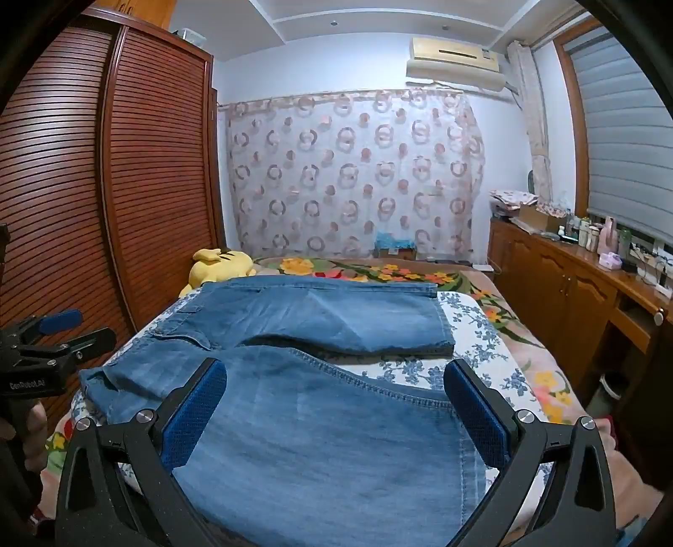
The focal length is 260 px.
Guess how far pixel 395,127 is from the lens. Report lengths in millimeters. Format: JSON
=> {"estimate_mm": 1854}
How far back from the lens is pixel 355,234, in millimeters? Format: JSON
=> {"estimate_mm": 2240}
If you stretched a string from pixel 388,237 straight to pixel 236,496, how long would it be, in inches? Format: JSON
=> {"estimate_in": 84.2}
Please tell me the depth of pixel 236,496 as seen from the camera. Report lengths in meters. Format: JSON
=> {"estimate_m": 0.155}
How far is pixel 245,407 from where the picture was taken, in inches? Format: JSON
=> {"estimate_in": 9.8}
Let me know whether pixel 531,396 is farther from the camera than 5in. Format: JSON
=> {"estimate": true}
